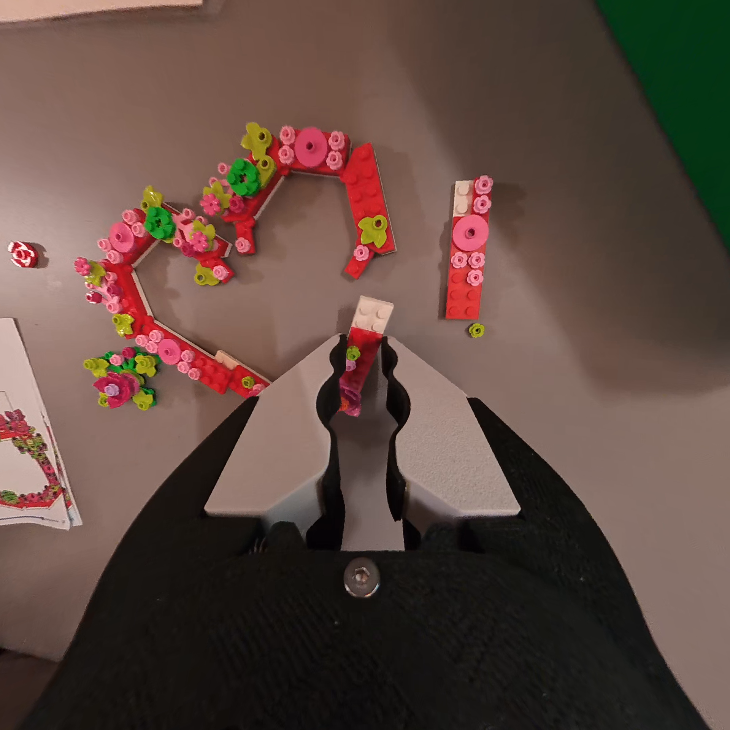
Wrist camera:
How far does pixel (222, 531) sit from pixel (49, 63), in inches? Approx. 10.6 inches
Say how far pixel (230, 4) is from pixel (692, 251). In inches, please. Approx. 9.6 inches
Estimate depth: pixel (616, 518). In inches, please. Approx. 6.8 inches
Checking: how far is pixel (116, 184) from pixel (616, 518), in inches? Approx. 13.6 inches
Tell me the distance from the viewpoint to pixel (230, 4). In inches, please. Approx. 5.8 inches
